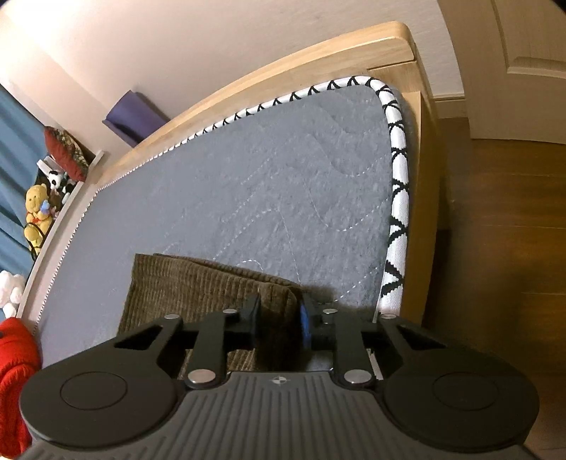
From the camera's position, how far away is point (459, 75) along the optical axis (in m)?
0.491

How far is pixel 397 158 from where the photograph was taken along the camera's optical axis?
0.181m

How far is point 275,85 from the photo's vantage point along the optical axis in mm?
334

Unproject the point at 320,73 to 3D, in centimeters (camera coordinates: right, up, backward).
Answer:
(4.8, 21.2, -28.9)

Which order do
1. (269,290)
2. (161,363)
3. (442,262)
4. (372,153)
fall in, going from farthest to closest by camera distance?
(442,262) > (372,153) > (269,290) > (161,363)

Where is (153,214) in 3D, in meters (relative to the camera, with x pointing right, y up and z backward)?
(-0.237, 0.048, -0.449)

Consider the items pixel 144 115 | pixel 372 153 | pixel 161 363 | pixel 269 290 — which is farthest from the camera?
pixel 144 115

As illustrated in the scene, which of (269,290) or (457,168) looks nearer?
(269,290)

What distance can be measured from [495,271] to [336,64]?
456mm

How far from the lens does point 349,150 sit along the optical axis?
0.216 meters

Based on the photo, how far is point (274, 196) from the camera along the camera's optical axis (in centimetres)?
24.3

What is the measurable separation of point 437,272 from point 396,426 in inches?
20.04

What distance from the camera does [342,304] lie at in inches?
6.04

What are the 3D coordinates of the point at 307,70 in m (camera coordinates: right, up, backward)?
(0.031, 0.217, -0.293)

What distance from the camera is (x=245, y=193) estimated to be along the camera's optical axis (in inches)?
10.91

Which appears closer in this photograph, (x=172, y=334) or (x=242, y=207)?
(x=172, y=334)

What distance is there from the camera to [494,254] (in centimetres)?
40.5

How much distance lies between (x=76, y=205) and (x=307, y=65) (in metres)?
1.346

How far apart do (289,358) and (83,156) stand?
4.813 ft

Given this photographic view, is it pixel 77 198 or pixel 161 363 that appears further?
pixel 77 198

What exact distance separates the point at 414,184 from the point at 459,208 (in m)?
0.419

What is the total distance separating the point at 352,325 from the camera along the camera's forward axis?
0.088 m

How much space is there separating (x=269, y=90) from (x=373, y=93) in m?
0.171
